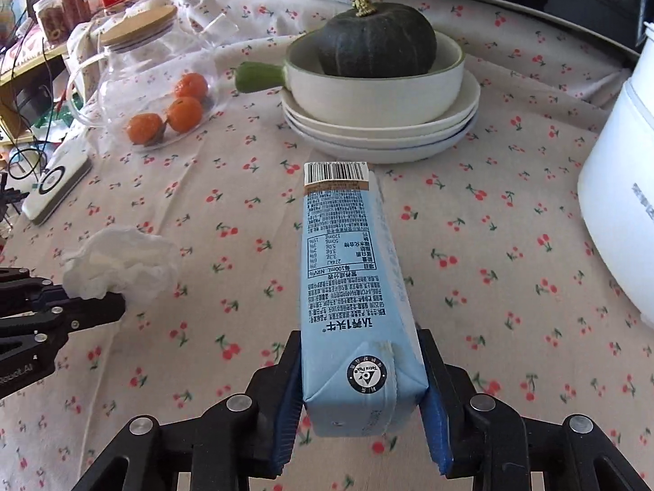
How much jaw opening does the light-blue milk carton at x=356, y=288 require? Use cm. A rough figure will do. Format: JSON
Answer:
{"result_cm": 4}
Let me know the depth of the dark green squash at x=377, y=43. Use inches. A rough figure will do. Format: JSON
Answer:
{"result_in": 8}
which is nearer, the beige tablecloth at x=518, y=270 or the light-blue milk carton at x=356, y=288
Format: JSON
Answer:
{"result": "light-blue milk carton"}
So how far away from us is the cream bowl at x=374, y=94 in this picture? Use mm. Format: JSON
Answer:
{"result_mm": 209}
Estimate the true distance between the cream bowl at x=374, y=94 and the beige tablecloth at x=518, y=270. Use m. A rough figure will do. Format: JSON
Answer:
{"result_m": 0.16}
